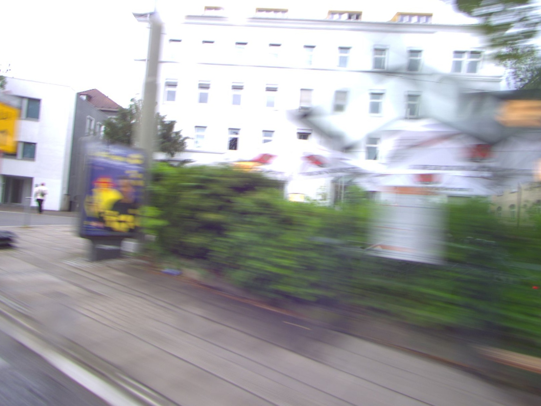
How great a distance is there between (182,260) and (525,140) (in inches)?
208

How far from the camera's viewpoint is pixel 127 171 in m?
6.67

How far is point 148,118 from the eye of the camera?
723 centimetres

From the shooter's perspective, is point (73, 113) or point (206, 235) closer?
point (206, 235)

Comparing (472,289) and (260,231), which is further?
(260,231)

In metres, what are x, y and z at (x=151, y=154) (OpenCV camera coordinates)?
(-2.64, -1.04, 7.27)

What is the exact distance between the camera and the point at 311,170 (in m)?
10.4

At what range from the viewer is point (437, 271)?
3949 mm

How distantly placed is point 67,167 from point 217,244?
26.9m

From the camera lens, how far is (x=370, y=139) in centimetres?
424

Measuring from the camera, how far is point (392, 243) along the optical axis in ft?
13.1

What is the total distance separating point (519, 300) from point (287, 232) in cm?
280

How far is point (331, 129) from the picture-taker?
348 cm

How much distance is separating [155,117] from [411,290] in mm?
6052

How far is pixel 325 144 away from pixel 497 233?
203cm

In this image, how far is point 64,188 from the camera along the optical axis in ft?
87.1

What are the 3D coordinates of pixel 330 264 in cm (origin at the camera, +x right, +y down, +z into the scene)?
(87, 86, 489)

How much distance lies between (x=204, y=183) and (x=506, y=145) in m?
4.19

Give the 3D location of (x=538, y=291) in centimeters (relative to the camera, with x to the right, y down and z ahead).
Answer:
(262, 84, 339)

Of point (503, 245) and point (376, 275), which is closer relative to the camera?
point (503, 245)

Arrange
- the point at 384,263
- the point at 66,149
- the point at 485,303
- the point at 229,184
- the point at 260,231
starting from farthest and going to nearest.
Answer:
the point at 66,149 → the point at 229,184 → the point at 260,231 → the point at 384,263 → the point at 485,303

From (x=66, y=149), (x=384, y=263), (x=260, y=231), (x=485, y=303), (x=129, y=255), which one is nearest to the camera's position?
(x=485, y=303)

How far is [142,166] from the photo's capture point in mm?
6978
